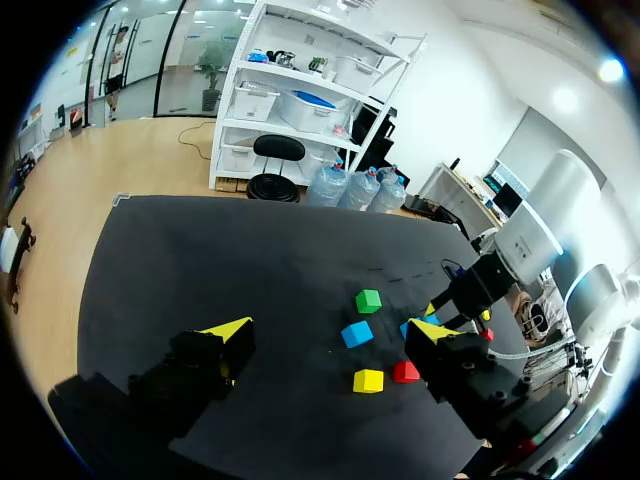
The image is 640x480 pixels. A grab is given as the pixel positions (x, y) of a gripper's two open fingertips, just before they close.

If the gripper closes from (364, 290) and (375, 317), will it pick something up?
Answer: Yes

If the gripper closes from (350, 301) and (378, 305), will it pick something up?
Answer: Yes

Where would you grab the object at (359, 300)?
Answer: [[345, 298], [382, 305]]

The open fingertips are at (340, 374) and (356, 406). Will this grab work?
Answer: No

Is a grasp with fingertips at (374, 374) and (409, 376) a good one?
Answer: No

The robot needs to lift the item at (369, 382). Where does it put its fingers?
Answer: [[357, 405], [368, 360]]

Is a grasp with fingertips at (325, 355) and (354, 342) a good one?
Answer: No

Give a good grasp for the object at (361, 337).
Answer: [[342, 318], [362, 357]]

